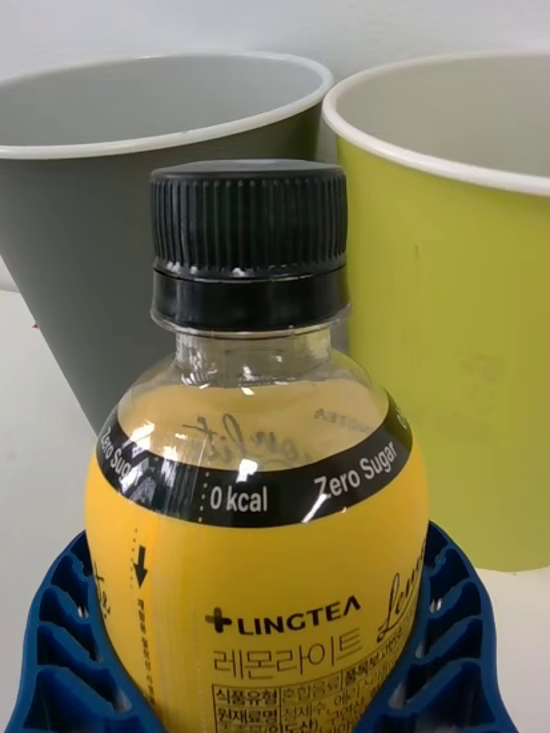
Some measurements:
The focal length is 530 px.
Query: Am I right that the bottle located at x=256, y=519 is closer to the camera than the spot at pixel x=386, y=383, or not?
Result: Yes
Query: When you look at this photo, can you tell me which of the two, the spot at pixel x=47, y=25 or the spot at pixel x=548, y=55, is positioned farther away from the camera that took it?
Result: The spot at pixel x=47, y=25
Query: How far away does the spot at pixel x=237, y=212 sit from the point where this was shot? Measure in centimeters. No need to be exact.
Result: 8 cm
